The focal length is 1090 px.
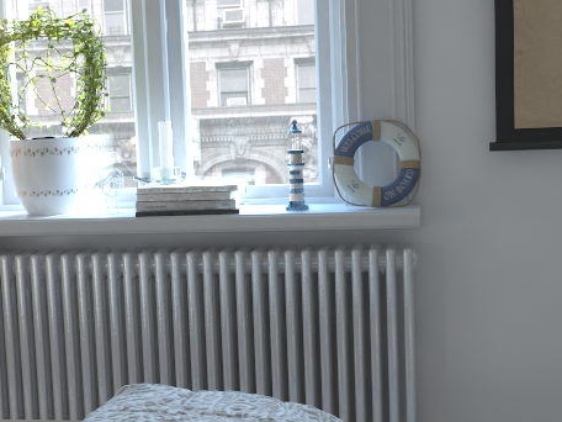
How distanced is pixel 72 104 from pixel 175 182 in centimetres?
46

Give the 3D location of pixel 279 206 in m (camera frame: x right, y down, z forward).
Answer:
(-0.01, -0.01, 2.97)

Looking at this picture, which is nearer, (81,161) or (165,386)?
(165,386)

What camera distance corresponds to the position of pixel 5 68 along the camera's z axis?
10.3ft

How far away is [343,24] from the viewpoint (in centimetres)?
289

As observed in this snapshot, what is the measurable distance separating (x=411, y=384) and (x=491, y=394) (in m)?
0.26

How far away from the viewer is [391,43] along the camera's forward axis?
2850mm

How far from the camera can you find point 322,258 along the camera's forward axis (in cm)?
281

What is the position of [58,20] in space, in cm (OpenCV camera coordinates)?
(-61, -52, 299)

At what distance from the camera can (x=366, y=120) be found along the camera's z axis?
288 cm

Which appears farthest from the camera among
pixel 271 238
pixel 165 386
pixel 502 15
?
pixel 271 238

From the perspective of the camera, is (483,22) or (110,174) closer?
(483,22)

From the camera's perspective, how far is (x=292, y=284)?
283 centimetres

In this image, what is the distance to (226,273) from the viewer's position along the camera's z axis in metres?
2.85

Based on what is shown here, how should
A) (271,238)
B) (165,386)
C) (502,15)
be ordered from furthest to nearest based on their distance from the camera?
(271,238), (502,15), (165,386)

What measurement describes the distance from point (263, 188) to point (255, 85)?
286 mm

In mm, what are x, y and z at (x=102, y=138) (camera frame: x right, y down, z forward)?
(-514, -208, 3135)

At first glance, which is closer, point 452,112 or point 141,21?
point 452,112

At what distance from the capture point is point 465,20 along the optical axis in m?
2.84

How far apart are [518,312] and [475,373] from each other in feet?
0.65

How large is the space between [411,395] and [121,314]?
2.62 feet

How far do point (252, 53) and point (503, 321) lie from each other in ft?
3.27

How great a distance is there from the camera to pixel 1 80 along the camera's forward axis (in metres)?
3.14
